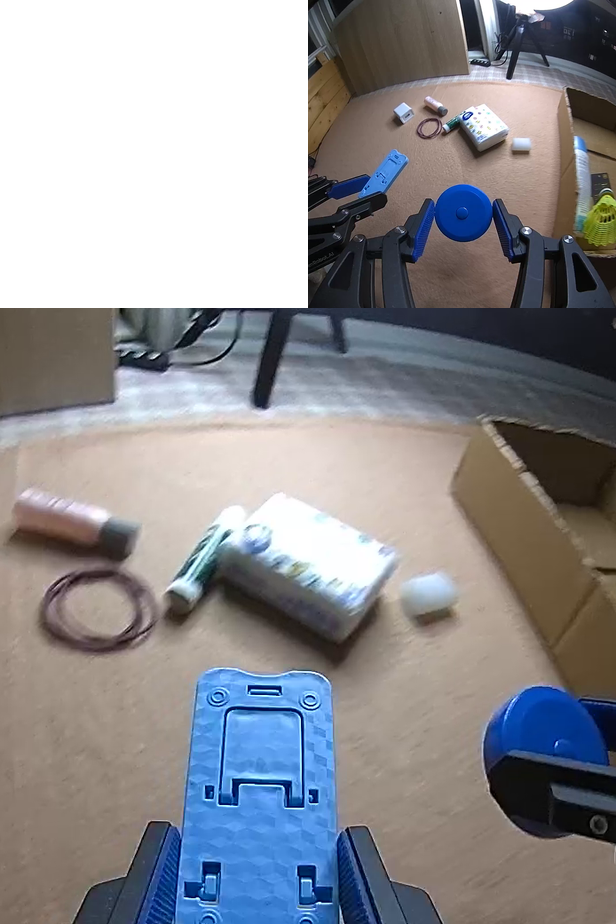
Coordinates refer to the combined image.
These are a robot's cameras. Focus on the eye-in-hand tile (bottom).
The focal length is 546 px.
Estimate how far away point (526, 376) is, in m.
0.58
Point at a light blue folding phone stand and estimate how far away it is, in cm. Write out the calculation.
Position in the image: (259, 799)
Endpoints: (183, 815), (337, 821)
Size in pixels = √((337 - 183)² + (821 - 815)²) = 154 px
Physical size ≈ 3.6 cm
Distance = focal length · physical size / size in pixels = 546 · 3.6 / 154 = 12.8 cm
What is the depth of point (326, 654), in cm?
26.3
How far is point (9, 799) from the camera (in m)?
0.20
